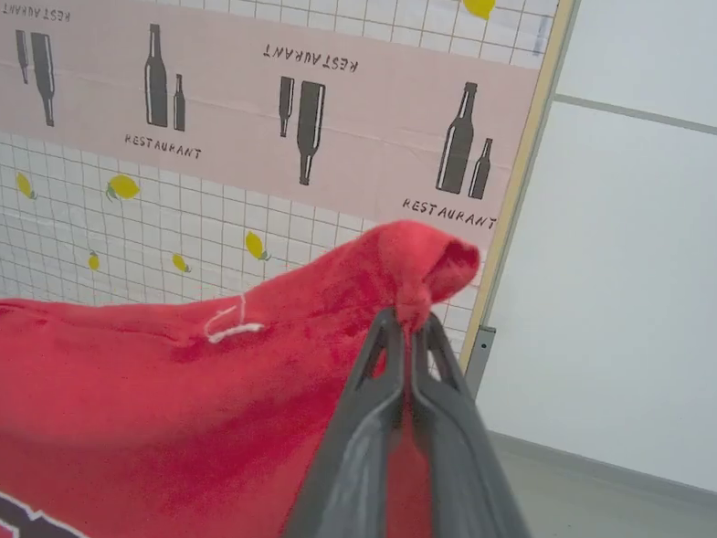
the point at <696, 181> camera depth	80.7 cm.
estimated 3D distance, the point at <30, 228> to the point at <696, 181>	145.7 cm.
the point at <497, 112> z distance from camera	73.7 cm.
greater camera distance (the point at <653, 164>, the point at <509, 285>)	The point at <509, 285>.
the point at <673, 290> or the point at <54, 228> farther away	The point at <54, 228>.
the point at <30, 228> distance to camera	112.7 cm.
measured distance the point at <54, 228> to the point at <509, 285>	106.0 cm.
